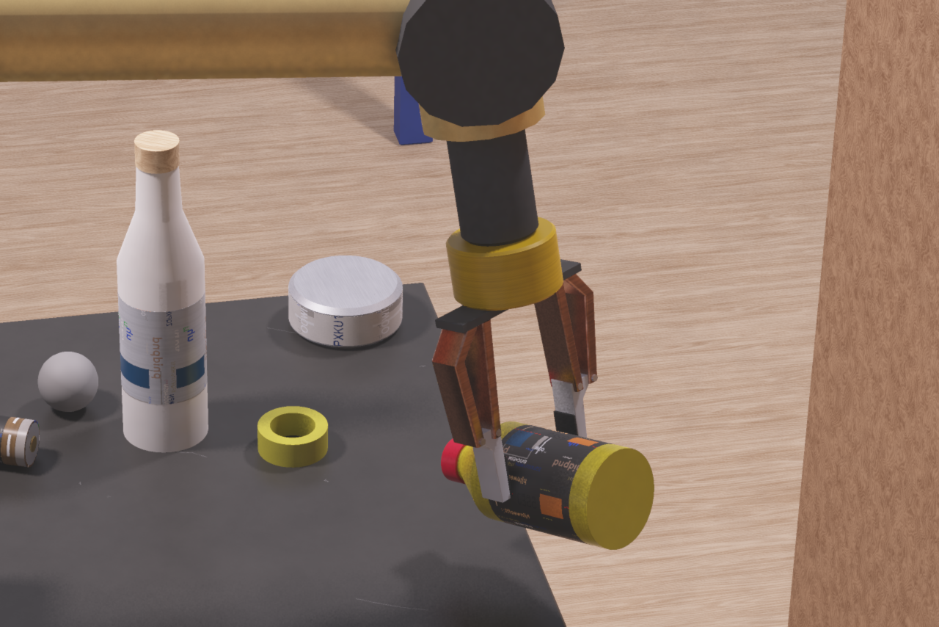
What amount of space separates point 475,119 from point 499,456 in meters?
0.23

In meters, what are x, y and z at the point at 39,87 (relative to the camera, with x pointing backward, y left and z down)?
(-4.362, 0.592, -0.312)

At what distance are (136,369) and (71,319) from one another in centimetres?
19.5

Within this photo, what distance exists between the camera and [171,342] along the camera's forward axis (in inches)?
85.45

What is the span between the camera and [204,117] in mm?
4296

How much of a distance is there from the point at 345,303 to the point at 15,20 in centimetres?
55.7

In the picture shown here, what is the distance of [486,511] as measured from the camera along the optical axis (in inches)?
80.98

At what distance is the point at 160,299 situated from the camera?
2.15m

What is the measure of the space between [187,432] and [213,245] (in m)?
1.80

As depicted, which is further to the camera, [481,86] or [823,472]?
[823,472]

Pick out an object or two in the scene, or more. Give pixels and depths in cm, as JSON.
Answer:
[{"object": "battery", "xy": [18, 440], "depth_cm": 217.7}, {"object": "bottle", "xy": [563, 485], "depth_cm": 199.8}]

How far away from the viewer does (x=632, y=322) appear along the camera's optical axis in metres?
3.87

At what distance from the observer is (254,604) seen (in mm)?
2067

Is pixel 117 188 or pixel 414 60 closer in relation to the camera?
pixel 414 60

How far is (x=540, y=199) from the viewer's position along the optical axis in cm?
412.5

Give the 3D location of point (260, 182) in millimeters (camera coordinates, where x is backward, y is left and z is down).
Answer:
(-4146, 274, -172)

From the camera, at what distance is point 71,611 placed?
6.746ft

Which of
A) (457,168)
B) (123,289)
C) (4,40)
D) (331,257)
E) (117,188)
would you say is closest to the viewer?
(4,40)
